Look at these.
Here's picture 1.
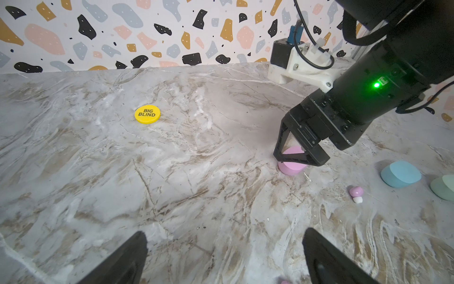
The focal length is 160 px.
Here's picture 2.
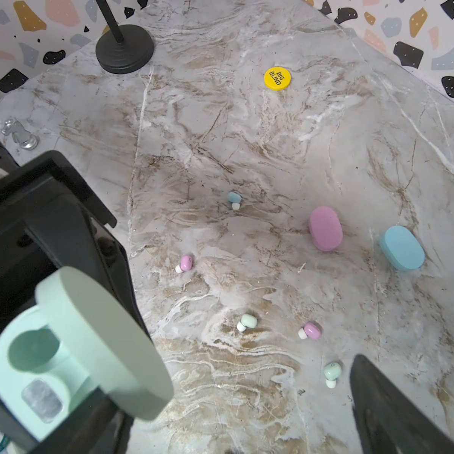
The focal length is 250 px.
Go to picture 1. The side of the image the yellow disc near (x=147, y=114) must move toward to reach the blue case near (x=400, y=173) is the right.
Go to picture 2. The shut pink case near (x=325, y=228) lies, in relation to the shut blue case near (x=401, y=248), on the left side of it in the image.
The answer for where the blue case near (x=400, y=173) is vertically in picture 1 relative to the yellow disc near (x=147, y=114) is down.
